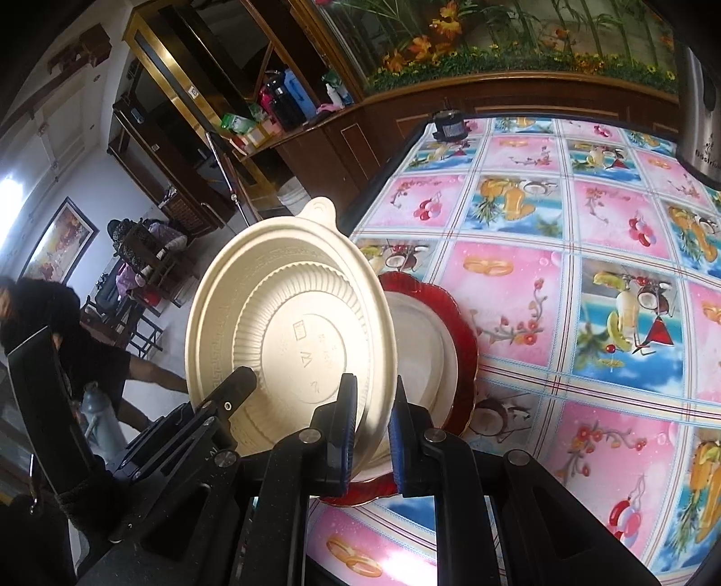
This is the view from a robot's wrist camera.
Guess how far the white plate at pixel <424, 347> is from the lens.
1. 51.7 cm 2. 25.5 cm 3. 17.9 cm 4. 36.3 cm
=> 3. 17.9 cm
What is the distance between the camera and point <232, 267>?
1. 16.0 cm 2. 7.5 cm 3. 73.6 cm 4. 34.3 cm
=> 1. 16.0 cm
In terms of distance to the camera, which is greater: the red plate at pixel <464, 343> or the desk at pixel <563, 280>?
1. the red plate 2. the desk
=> 2. the desk
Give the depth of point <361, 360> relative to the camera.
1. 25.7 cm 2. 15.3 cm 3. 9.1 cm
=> 2. 15.3 cm
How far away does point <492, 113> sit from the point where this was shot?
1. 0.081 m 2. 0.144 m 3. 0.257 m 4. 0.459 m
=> 4. 0.459 m
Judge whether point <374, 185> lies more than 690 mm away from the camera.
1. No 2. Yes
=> 1. No
